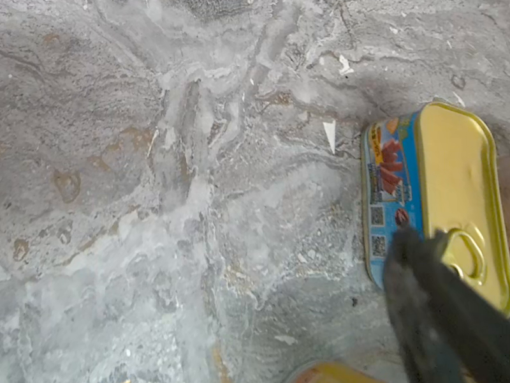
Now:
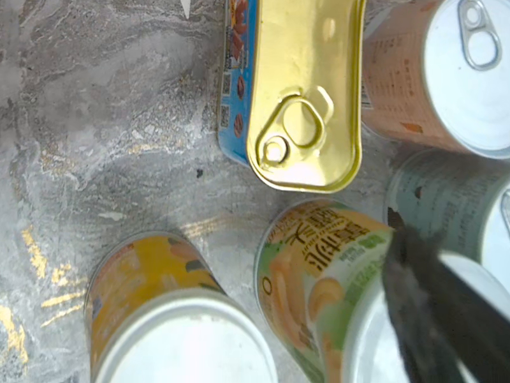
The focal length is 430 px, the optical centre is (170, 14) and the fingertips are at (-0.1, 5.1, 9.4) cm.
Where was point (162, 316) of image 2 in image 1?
out of view
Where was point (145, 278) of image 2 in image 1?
out of view
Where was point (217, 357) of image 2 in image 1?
out of view
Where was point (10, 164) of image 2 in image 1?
[201, 277]
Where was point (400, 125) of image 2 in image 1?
out of view
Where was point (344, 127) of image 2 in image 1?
[493, 262]
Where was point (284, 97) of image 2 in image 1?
[449, 229]
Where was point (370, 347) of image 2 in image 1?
out of view
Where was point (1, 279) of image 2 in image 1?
out of view
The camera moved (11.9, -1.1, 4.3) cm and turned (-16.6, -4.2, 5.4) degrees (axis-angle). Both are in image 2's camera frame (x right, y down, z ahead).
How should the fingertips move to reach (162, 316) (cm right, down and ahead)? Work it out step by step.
Same point in image 1: out of view, so can't triangulate
Estimated depth ≈ 14.7 cm
Right of the camera ≈ -0.3 cm
Down from the camera ≈ 9.6 cm
Offset = (right, down, depth) - fingertips = (-0.3, 9.6, 14.7) - (-0.1, 5.1, 9.4) = (-0.2, 4.5, 5.3) cm
Between the fingers? no
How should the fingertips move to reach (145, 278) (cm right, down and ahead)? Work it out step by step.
Same point in image 1: out of view, so can't triangulate
Estimated depth ≈ 16.9 cm
Right of the camera ≈ -1.0 cm
Down from the camera ≈ 9.7 cm
Offset = (right, down, depth) - fingertips = (-1.0, 9.7, 16.9) - (-0.1, 5.1, 9.4) = (-0.9, 4.6, 7.5) cm
Between the fingers? no
